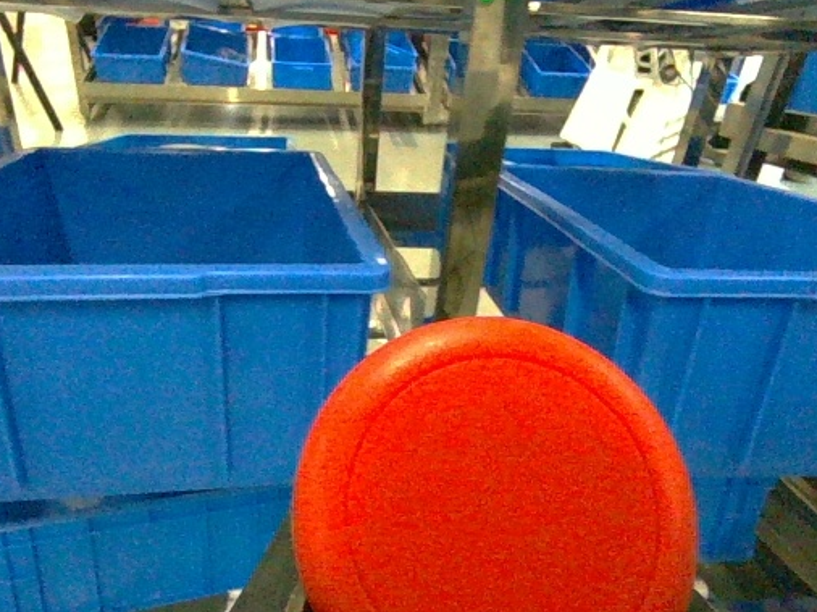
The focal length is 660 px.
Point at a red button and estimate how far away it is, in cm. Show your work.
Pixel: (496, 504)
Opposite edges: (294, 507), (693, 507)
Apparent size = 693 - 294 = 399 px
Physical size ≈ 4.0 cm
Depth = focal length · physical size / apparent size = 660 · 4.0 / 399 = 6.6 cm
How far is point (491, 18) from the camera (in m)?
0.44
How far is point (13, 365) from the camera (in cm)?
38.9
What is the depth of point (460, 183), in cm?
49.5
